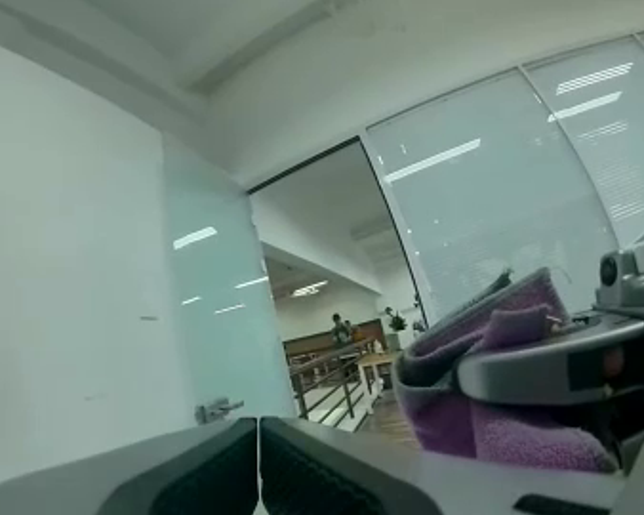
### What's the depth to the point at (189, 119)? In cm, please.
Estimated at 178.5 cm.

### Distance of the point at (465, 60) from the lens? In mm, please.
Depth: 1539 mm.

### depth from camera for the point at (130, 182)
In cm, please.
Estimated at 105.8 cm.

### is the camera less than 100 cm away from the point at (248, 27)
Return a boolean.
False

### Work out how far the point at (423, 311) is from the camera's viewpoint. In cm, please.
Somewhere near 150.5 cm.

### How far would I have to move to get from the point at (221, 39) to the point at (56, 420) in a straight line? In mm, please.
Roughly 2325 mm in a straight line.

